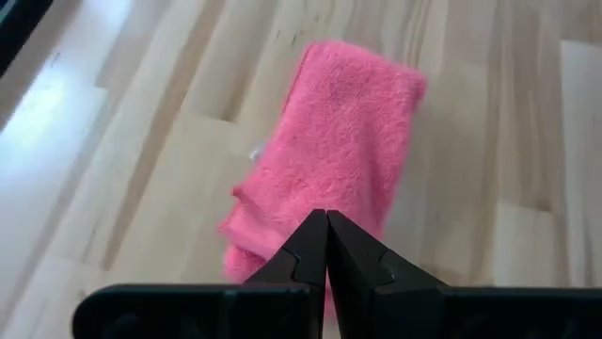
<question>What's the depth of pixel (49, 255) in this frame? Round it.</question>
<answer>17cm</answer>
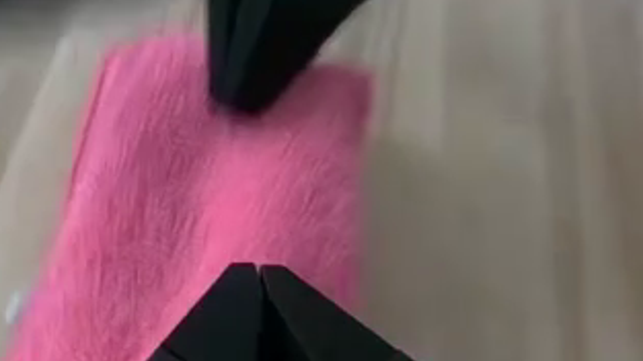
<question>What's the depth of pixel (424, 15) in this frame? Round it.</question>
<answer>24cm</answer>
